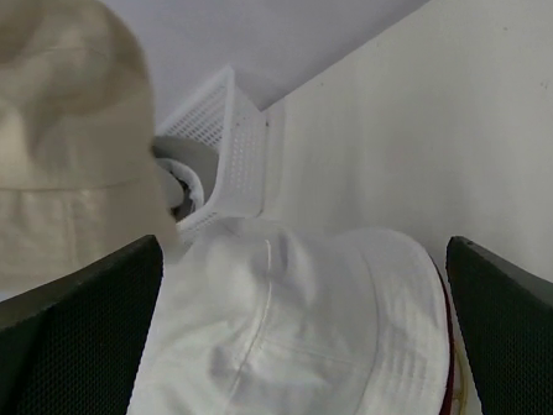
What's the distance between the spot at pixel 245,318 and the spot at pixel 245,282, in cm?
2.2
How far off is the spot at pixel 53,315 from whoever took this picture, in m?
0.091
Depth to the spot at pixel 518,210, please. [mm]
415
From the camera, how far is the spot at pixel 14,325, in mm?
84
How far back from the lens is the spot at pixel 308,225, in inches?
25.1
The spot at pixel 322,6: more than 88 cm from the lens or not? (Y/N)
N
